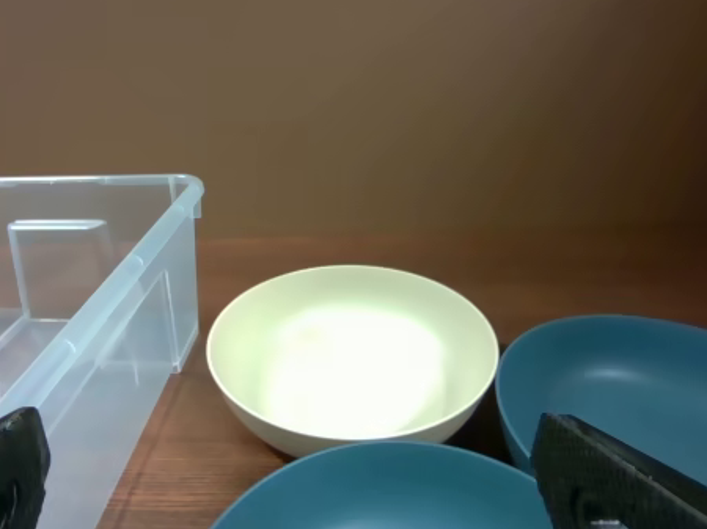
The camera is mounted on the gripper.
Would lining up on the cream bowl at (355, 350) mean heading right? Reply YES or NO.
YES
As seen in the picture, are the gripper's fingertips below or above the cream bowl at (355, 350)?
below
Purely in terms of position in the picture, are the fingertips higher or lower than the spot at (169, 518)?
higher
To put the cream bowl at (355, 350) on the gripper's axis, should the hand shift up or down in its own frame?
down
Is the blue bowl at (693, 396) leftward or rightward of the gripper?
right
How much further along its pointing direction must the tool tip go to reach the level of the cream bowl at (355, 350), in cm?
27.7
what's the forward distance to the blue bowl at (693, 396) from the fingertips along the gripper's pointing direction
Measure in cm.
20.3
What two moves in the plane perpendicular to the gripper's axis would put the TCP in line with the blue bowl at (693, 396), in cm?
right by 26.7, then down by 16.6
